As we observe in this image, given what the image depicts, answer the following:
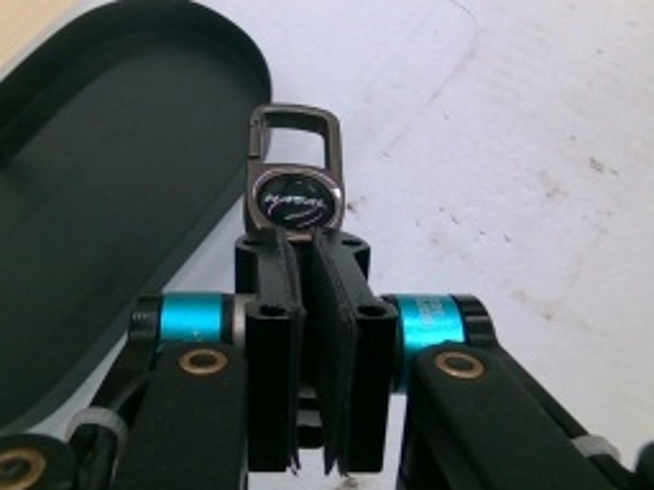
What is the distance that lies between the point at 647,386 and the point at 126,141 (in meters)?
0.313

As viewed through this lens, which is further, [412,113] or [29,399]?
[412,113]

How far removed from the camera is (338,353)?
0.270ft

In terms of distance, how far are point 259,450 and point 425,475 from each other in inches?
0.94

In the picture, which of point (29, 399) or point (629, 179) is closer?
point (29, 399)

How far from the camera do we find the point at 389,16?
0.379 m

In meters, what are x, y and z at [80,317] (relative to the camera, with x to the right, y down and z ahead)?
(-0.135, 0.040, 0.287)

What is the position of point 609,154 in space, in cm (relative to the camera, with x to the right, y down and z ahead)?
(16.2, -5.3, 35.1)

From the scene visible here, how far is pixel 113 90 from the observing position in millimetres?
341

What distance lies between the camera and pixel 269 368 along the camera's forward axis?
81mm

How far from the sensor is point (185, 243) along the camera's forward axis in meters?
0.288

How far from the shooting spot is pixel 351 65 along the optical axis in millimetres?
363

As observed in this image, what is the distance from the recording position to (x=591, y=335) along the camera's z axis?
1.018 ft

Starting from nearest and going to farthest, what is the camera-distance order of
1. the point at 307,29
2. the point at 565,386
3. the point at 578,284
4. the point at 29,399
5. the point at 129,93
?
1. the point at 29,399
2. the point at 565,386
3. the point at 578,284
4. the point at 129,93
5. the point at 307,29

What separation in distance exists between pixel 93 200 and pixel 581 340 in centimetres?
27.9

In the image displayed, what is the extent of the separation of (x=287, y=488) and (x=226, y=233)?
0.139 metres

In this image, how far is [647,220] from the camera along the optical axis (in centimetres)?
33.7
